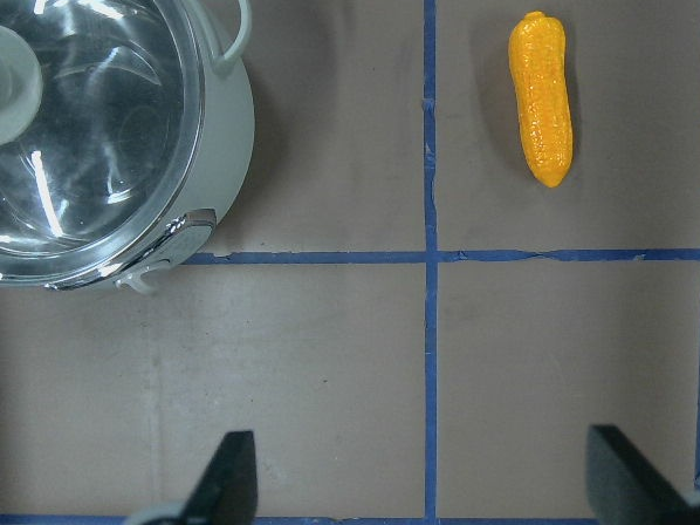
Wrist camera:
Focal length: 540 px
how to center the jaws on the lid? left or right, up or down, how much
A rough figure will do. 210 millimetres left, 176 millimetres up.
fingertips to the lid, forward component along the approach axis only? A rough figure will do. 214 millimetres.
